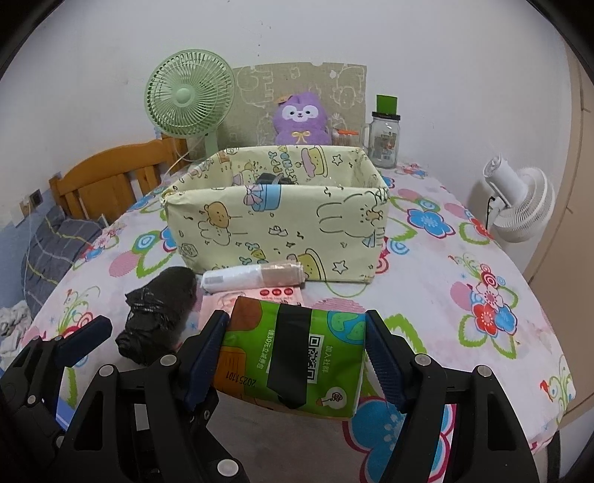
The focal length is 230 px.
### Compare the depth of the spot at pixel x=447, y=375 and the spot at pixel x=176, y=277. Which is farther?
The spot at pixel x=176, y=277, by depth.

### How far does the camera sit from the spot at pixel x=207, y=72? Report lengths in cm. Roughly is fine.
Somewhere near 36 centimetres.

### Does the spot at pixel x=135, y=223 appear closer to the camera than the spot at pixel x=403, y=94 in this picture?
yes

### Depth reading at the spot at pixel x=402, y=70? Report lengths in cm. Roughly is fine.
Roughly 48 centimetres from the viewpoint.

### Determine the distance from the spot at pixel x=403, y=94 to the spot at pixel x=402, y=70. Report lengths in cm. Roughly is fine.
8 centimetres

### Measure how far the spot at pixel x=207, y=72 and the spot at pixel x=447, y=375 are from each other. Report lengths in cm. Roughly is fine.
Somewhere around 56 centimetres.

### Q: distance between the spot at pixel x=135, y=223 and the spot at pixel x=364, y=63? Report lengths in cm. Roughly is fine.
I'd say 69 centimetres.

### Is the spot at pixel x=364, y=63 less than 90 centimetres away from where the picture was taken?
yes

